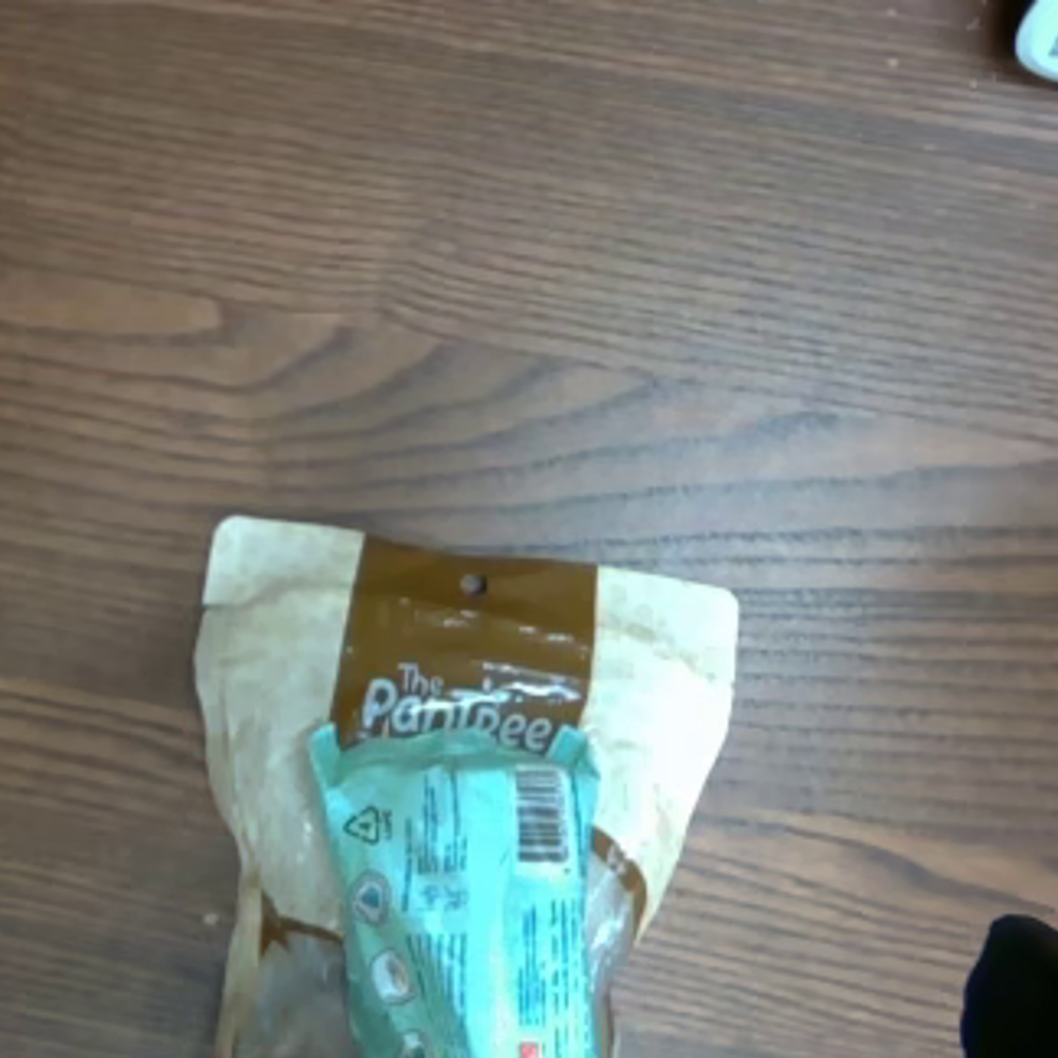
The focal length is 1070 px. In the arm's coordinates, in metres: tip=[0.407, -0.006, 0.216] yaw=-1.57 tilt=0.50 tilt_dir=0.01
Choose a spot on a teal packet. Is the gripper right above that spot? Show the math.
Teal packet: pixel (455, 811)
Where the gripper would land: (448, 748)
Error right in the image ~ 0.002 m
Error up in the image ~ -0.015 m
Image right, in the arm's axes = (cos(yaw), sin(yaw)) = (cos(-1.57), sin(-1.57)) = (0.001, -1.000)
Image up, in the arm's axes = (-sin(yaw), cos(yaw)) = (1.000, 0.001)
Move = error right * image right + error up * image up = 0.002 * (0.001, -1.000) + (-0.015) * (1.000, 0.001) = (-0.015, -0.002) m
New position = tip + move = (0.407, -0.006) + (-0.015, -0.002) = (0.392, -0.008) m
Distance to move = sqrt((-0.015)**2 + (-0.002)**2) = 0.015 m
Lined up (within 0.02 m)? 0.015 < 0.02, so yes
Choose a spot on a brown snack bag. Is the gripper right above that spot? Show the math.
Brown snack bag: pixel (383, 638)
Where the gripper would land: (448, 748)
Error right in the image ~ -0.018 m
Error up in the image ~ 0.028 m
Image right, in the arm's axes = (cos(yaw), sin(yaw)) = (cos(-1.57), sin(-1.57)) = (0.001, -1.000)
Image up, in the arm's axes = (-sin(yaw), cos(yaw)) = (1.000, 0.001)
Move = error right * image right + error up * image up = -0.018 * (0.001, -1.000) + 0.028 * (1.000, 0.001) = (0.028, 0.018) m
New position = tip + move = (0.407, -0.006) + (0.028, 0.018) = (0.435, 0.012) m
Distance to move = sqrt(0.028**2 + 0.018**2) = 0.033 m
Lined up (within 0.02 m)? 0.033 >= 0.02, so no
